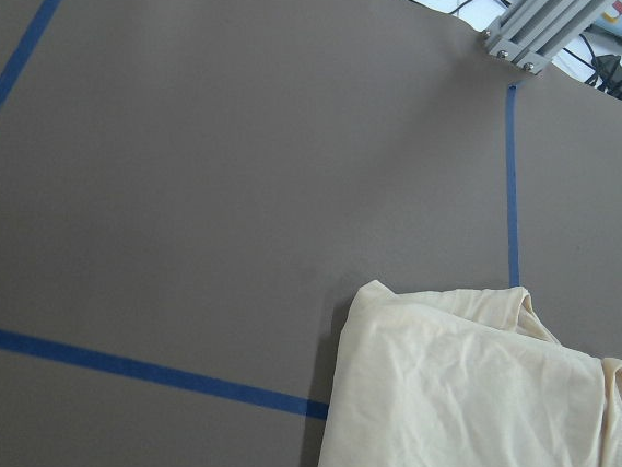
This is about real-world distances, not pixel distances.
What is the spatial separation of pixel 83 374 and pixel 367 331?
0.174m

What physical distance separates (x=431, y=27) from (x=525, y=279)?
26.1 cm

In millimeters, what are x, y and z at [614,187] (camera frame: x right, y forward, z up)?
(307, 509, 46)

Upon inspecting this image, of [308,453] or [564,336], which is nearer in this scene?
[308,453]

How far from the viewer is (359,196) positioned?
391mm

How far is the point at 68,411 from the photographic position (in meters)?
0.270

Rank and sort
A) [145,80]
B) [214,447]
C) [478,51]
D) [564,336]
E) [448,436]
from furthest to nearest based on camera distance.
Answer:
[478,51]
[564,336]
[145,80]
[448,436]
[214,447]

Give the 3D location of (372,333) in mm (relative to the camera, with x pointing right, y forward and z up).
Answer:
(41, 341, -67)

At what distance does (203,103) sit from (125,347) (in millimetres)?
182

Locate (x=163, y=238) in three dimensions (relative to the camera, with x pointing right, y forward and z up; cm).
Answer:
(-9.4, 32.4, -0.3)

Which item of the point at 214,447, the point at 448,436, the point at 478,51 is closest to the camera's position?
the point at 214,447

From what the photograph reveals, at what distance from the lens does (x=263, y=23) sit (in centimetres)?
42.3

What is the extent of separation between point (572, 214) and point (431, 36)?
0.217 meters

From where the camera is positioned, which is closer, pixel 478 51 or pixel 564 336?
pixel 564 336

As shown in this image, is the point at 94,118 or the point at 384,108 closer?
the point at 94,118

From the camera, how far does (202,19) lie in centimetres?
40.3

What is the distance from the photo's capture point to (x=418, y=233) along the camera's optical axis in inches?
15.68

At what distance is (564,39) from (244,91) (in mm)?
320

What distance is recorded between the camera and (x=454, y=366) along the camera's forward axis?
14.18 inches

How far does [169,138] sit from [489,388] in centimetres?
28.6

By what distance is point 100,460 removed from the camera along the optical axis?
26.7 cm

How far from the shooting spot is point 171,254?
32.2 cm

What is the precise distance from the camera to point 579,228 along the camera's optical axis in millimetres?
467
